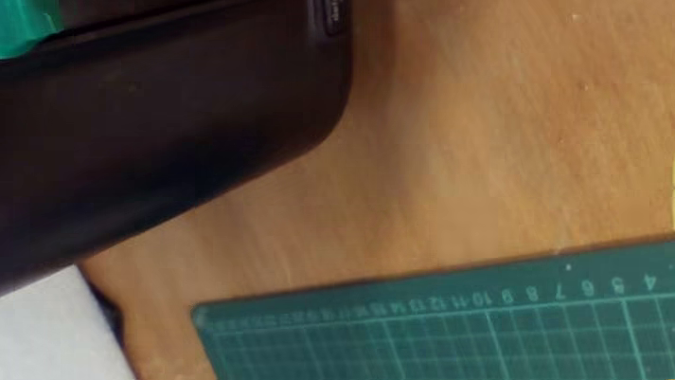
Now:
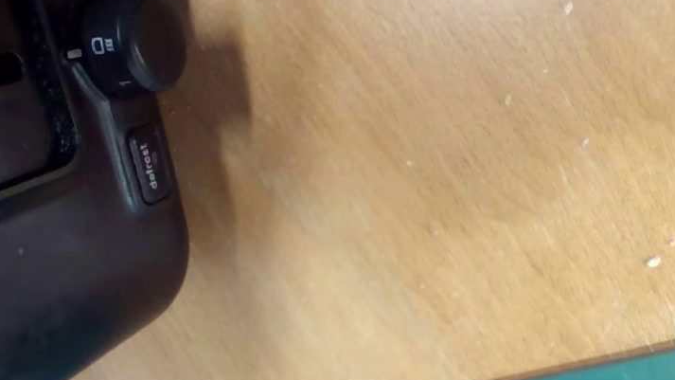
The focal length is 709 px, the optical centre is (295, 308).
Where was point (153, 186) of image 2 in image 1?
[335, 18]
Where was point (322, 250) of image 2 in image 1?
[471, 101]
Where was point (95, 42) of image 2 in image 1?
out of view
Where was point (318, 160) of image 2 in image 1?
[485, 10]
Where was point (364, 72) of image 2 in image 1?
out of view
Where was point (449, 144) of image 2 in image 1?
[616, 1]
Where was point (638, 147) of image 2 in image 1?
out of view
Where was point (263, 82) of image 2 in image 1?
out of view
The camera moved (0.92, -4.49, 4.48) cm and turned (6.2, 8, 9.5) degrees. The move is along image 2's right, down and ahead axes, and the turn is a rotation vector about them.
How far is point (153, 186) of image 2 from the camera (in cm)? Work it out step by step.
Same point in image 1: (335, 18)
Lens distortion: small
With the camera's turn undone = (335, 18) rotated by (-6.2, -8, -9.5) degrees = (196, 108)
Shift in y = 108 − 186 = -78 px
Pixels from centre = 108 − 308 = -200 px
Depth = (focal length × move down − pixels from centre × move ahead) / shift = (709 × (-4.49) − (-200) × 4.48) / (-78) = (-3183.41 − (-896)) / (-78) = -2287.41 / (-78) = 29.3 cm
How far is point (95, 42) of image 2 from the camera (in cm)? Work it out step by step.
Same point in image 1: out of view, so can't triangulate
Depth ≈ 24.7 cm
